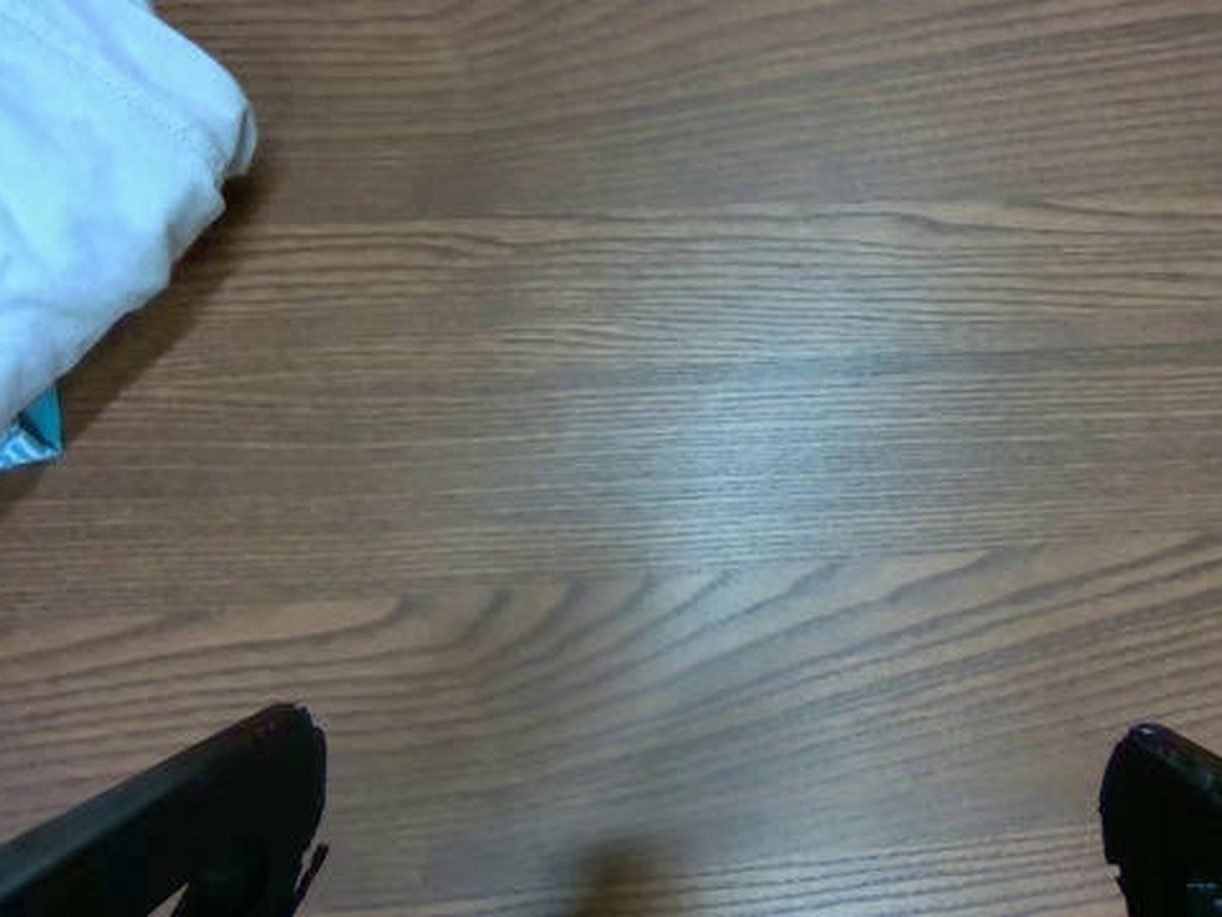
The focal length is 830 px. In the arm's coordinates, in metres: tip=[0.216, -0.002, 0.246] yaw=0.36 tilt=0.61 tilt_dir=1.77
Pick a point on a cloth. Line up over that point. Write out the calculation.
Cloth: pixel (75, 115)
Where the gripper would land: (648, 625)
Offset right in the picture ≈ -0.195 m
Offset up in the picture ≈ 0.167 m
Picture right, in the arm's axes = (cos(yaw), sin(yaw)) = (cos(0.36), sin(0.36)) = (0.936, 0.352)
Picture up, in the arm's axes = (-sin(yaw), cos(yaw)) = (-0.352, 0.936)
Move = offset right × picture right + offset up × picture up = -0.195 × (0.936, 0.352) + 0.167 × (-0.352, 0.936) = (-0.241, 0.088) m
New position = tip + move = (0.216, -0.002) + (-0.241, 0.088) = (-0.025, 0.086) m
Length of the move = √((-0.241)² + 0.088²) = 0.257 m
Lined up before the move (within 0.02 m)? 0.257 ≥ 0.02, so no
